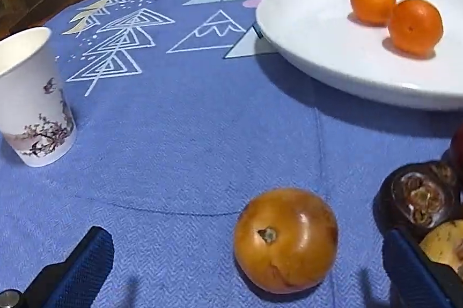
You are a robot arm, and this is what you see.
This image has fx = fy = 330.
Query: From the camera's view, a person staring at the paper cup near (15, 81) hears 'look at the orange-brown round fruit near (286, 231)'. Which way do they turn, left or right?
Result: right
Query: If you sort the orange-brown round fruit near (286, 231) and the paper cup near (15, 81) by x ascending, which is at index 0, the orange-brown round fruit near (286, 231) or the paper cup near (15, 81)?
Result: the paper cup
